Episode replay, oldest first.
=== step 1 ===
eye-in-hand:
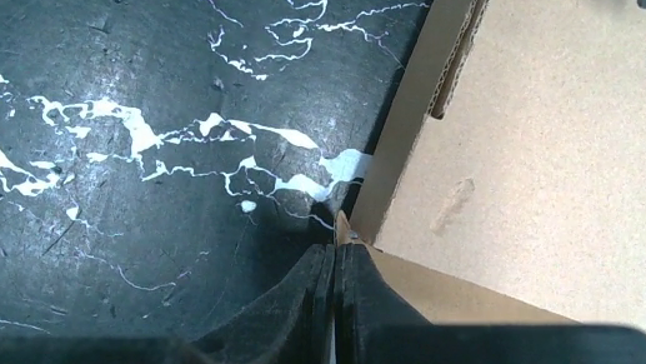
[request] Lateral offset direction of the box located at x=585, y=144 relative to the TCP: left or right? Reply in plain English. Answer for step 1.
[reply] Right!
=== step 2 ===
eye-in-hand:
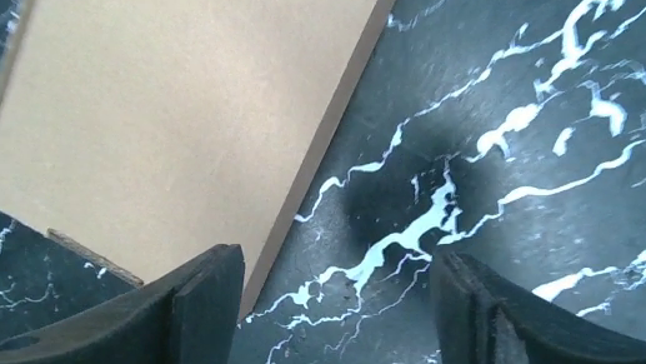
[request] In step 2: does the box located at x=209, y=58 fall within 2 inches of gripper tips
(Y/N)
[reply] N
